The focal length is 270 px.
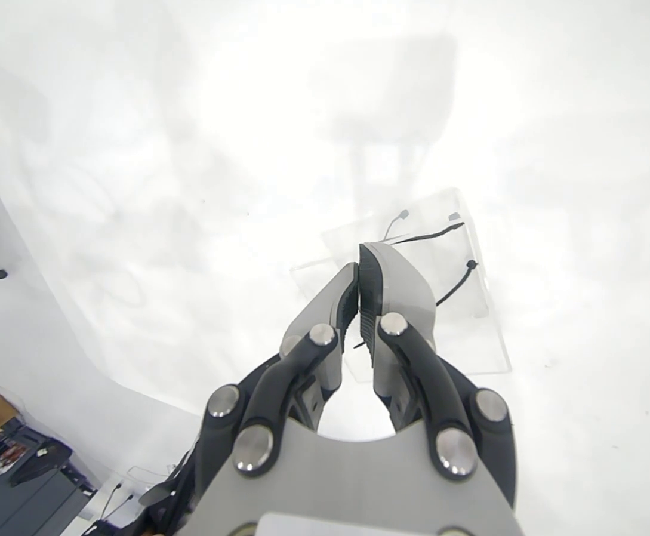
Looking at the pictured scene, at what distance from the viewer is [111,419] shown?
265.8cm

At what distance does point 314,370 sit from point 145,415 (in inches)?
115.85

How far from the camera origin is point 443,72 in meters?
0.11

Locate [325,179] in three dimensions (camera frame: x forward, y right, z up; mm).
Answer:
(154, 1, 52)

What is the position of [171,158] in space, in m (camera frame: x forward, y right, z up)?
(0.183, -0.097, 0.071)

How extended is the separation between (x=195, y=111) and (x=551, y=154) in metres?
0.19

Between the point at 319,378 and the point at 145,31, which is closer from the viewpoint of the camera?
the point at 319,378

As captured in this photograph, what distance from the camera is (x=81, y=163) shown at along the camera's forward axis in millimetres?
211

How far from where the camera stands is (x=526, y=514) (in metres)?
0.27

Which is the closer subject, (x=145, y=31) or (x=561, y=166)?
(x=561, y=166)

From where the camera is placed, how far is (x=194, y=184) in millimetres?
188

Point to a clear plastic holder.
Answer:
(481, 336)

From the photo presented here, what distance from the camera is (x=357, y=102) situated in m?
0.13

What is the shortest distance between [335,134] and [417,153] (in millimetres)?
45

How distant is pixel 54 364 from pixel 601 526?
10.637 ft

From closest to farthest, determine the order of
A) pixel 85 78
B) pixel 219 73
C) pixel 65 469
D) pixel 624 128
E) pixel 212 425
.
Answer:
pixel 212 425 < pixel 624 128 < pixel 219 73 < pixel 85 78 < pixel 65 469

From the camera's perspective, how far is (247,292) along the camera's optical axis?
0.23 m

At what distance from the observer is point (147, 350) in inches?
13.01
